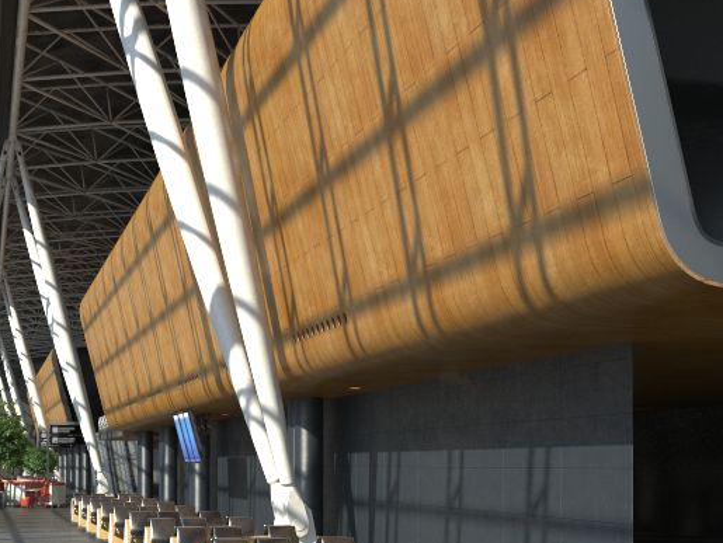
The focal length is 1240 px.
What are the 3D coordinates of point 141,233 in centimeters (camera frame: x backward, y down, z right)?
(-2970, -89, -525)

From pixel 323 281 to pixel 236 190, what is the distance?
2.87 meters

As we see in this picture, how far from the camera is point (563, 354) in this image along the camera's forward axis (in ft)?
46.7

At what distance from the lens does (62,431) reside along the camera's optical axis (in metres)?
55.1

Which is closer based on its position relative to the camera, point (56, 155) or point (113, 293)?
point (113, 293)

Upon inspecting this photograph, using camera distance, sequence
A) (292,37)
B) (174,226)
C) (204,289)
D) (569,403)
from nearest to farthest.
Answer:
(569,403)
(292,37)
(204,289)
(174,226)

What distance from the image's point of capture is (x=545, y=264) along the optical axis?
10638mm

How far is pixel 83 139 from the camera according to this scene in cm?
6002

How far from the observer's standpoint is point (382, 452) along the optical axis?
20419 mm

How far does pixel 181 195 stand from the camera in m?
21.6

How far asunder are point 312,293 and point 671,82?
5.39 metres

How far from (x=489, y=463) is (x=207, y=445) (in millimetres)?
19312

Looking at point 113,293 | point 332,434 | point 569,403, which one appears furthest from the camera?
point 113,293

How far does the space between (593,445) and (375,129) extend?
4.16 meters

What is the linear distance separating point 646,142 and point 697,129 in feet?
32.7

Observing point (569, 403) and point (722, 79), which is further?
point (722, 79)

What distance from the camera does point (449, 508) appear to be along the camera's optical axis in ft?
57.1

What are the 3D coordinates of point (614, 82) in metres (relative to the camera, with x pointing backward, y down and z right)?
(-9.16, -1.32, 1.79)

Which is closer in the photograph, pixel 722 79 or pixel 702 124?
pixel 722 79

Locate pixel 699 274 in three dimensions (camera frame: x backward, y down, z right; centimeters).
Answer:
(-900, 3, 240)

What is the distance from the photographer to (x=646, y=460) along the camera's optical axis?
32.8 m

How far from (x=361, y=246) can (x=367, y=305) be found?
0.75 m

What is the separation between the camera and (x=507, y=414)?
51.5ft
